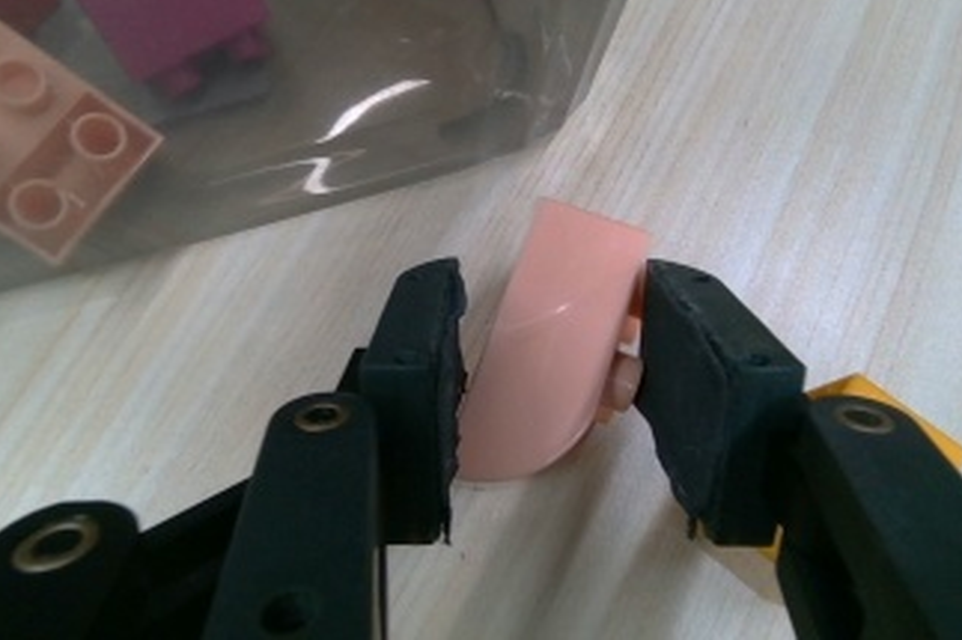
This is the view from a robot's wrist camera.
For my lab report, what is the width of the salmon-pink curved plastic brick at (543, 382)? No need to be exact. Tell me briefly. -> Maybe 0.02 meters.
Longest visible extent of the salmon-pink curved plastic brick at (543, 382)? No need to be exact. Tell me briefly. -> 0.04 meters end to end.
